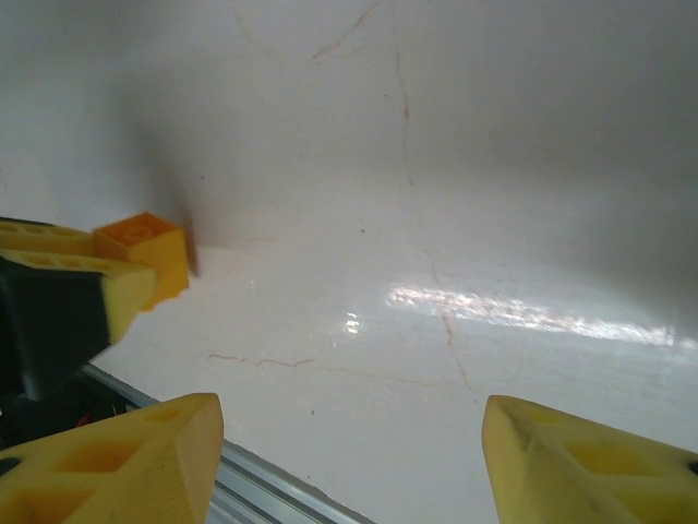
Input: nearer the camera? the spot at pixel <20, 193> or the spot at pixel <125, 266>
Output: The spot at pixel <125, 266>.
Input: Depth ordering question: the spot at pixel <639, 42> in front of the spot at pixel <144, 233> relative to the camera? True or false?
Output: True.
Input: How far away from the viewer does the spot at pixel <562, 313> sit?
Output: 128 millimeters.
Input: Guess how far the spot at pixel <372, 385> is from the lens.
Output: 187 millimeters.
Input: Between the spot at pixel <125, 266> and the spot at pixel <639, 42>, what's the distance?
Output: 209 millimeters.
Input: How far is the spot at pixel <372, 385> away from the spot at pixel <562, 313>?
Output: 89 millimeters.
